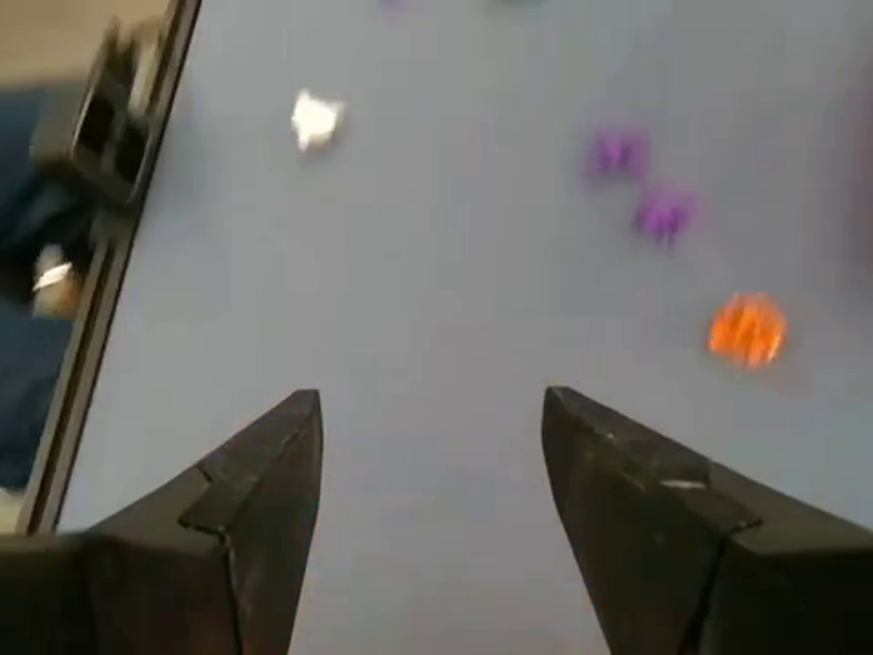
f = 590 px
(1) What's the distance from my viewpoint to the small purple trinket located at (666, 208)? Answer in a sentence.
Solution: From the lens, the small purple trinket located at (666, 208) is about 0.252 m away.
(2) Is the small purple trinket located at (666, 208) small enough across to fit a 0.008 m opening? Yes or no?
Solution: no
